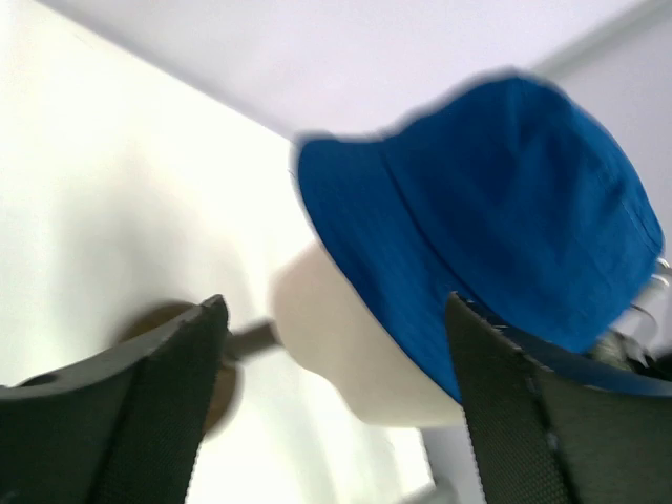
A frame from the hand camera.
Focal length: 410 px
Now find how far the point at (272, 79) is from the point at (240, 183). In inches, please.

Roughly 7.8 inches.

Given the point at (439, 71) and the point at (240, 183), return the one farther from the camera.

The point at (439, 71) is the more distant one.

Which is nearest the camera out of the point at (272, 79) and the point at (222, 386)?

I'd say the point at (222, 386).

